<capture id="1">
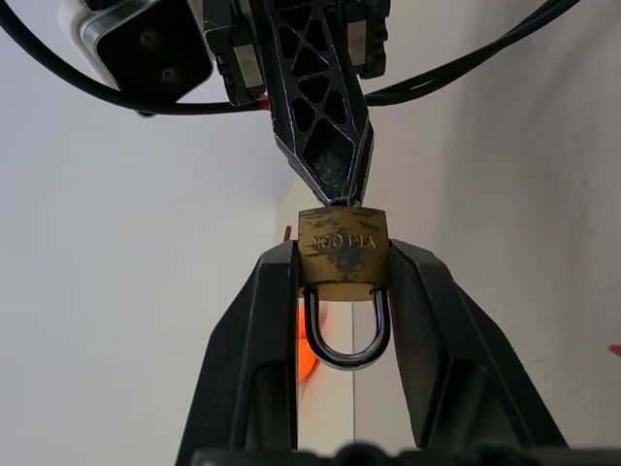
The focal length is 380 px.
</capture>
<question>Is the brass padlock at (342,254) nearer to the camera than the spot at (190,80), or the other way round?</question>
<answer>brass padlock at (342,254)</answer>
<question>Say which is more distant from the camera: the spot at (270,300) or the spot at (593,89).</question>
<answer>spot at (593,89)</answer>
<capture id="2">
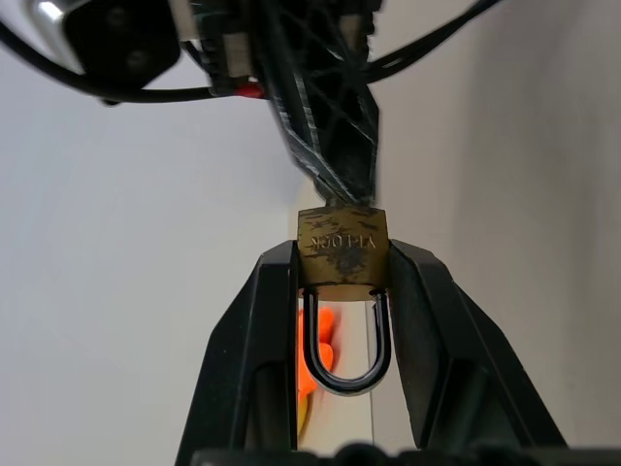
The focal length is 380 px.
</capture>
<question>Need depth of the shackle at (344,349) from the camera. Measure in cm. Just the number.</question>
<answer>41.1</answer>
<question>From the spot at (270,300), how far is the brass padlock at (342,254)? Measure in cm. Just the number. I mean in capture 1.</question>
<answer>2.8</answer>
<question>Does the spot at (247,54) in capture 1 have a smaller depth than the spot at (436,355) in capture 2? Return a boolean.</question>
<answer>False</answer>
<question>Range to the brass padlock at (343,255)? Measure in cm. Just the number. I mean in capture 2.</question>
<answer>9.3</answer>
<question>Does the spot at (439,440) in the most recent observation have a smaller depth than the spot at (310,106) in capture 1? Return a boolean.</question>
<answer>True</answer>
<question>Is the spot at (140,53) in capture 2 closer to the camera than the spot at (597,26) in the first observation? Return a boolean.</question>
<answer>True</answer>
